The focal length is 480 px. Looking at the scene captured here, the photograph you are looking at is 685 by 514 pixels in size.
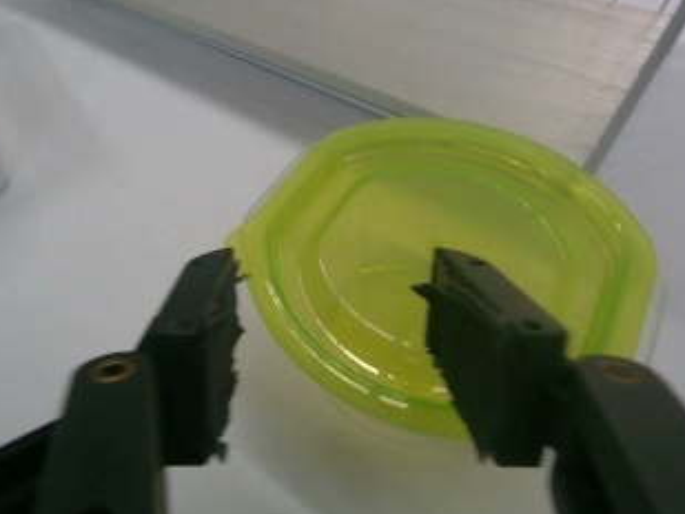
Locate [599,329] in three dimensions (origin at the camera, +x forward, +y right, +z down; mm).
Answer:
(166, 83, 24)

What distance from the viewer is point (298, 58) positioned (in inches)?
10.63

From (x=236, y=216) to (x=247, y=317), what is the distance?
2.20 inches

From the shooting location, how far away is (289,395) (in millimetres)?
174

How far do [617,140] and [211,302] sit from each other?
0.242 m

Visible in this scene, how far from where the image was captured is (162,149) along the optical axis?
0.824ft

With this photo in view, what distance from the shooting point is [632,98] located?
10.15 inches

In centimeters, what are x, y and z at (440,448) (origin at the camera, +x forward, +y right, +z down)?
(16.4, 3.2, 6.4)

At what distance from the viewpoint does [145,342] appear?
6.9cm

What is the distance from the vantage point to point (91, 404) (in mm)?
58

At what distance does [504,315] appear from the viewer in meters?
0.078

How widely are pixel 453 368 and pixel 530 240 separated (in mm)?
108

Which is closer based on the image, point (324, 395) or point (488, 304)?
point (488, 304)

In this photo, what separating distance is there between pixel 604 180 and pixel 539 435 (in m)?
0.194

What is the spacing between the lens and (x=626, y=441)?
0.057m

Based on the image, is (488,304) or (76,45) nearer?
(488,304)

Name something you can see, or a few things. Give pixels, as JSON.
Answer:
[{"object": "lid", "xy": [373, 229]}]

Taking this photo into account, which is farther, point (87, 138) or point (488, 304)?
point (87, 138)
